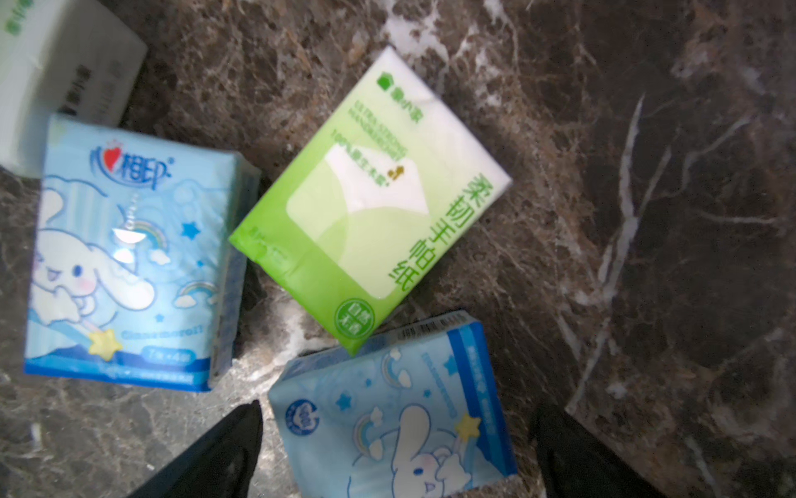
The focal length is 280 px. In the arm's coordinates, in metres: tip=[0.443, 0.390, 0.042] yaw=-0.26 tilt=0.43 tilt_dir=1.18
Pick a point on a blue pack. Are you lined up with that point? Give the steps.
Blue pack: pixel (396, 413)
Where the gripper would land: (395, 413)
Gap right in the image ≈ 0.000 m
Gap up in the image ≈ 0.002 m
Image right, in the arm's axes = (cos(yaw), sin(yaw)) = (cos(-0.26), sin(-0.26)) = (0.966, -0.257)
Image up, in the arm's axes = (-sin(yaw), cos(yaw)) = (0.257, 0.966)
Move = gap right × image right + gap up × image up = 0.000 × (0.966, -0.257) + 0.002 × (0.257, 0.966) = (0.001, 0.002) m
Target = tip + move = (0.443, 0.390) + (0.001, 0.002) = (0.444, 0.392) m
Distance to move = √(0.001² + 0.002²) = 0.002 m
Lined up (within 0.02 m)? 0.002 < 0.02, so yes
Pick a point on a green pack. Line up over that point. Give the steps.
Green pack: pixel (371, 202)
Where the gripper would land: (395, 413)
Gap right in the image ≈ -0.008 m
Gap up in the image ≈ 0.065 m
Image right, in the arm's axes = (cos(yaw), sin(yaw)) = (cos(-0.26), sin(-0.26)) = (0.966, -0.257)
Image up, in the arm's axes = (-sin(yaw), cos(yaw)) = (0.257, 0.966)
Move = gap right × image right + gap up × image up = -0.008 × (0.966, -0.257) + 0.065 × (0.257, 0.966) = (0.009, 0.065) m
Target = tip + move = (0.443, 0.390) + (0.009, 0.065) = (0.452, 0.455) m
Distance to move = √(0.009² + 0.065²) = 0.066 m
Lined up before moving (within 0.02 m)? 0.066 ≥ 0.02, so no
